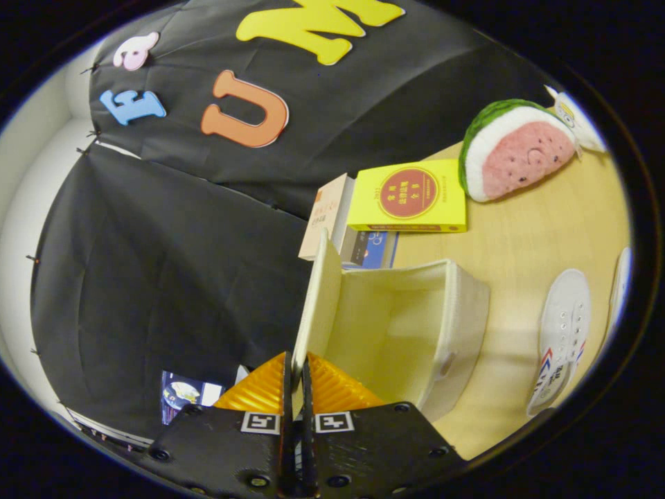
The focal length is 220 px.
> Which object has the greater depth, the cream fabric storage box at pixel x=455, y=305 or the yellow book at pixel x=410, y=195?
the yellow book
> depth from camera for the surface at x=420, y=325
0.345 metres
> The surface at x=260, y=356 or the surface at x=414, y=203, which one's closer?
the surface at x=414, y=203
> How far from the surface at x=260, y=356 is the yellow book at pixel x=410, y=195?
1.073 metres
> How far apart, point to point, are the surface at x=185, y=281 and the cream fabric storage box at pixel x=455, y=305?
1.031 metres
> How far is the surface at x=249, y=337 from where the picture was taken?
0.965 metres
> Who's farther from the camera here, the surface at x=366, y=102 or the surface at x=185, y=281?
the surface at x=185, y=281
